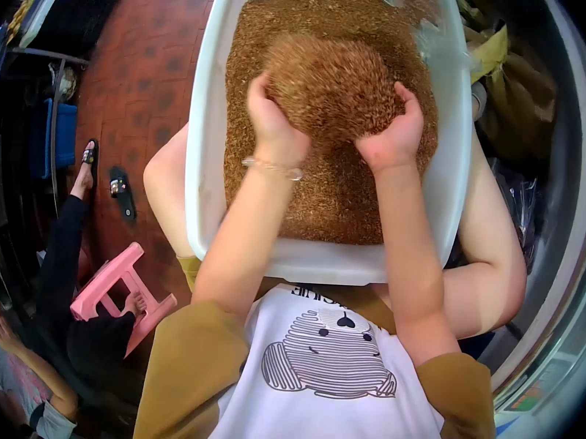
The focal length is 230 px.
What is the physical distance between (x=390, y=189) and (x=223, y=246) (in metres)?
0.200

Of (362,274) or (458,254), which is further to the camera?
(458,254)

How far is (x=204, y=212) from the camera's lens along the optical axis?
0.307 m

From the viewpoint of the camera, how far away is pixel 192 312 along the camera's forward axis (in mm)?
217

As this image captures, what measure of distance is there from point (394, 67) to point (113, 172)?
3.384 ft

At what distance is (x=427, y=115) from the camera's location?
0.989 ft

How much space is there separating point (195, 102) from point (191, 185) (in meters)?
0.112

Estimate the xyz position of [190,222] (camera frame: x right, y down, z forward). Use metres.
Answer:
(-0.141, 0.005, 0.290)

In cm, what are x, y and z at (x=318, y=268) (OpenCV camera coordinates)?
(3.7, 7.0, 31.8)

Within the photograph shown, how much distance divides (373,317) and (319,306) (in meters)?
0.126

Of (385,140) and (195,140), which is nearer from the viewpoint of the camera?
(385,140)

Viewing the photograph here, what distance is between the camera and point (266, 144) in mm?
228

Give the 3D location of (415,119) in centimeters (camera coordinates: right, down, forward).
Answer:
(14.3, -11.4, 21.5)

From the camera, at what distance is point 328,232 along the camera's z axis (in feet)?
1.250

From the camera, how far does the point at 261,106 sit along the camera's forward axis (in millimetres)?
222

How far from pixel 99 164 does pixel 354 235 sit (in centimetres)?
105.7

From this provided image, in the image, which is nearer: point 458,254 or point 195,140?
point 195,140

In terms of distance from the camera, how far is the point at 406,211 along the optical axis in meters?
0.239

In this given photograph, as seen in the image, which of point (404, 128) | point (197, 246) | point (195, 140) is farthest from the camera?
point (197, 246)

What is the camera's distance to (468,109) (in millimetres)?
237

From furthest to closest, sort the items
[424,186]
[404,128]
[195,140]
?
[424,186] > [195,140] > [404,128]

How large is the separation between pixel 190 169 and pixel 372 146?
0.755ft

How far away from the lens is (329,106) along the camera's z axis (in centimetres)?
23.5
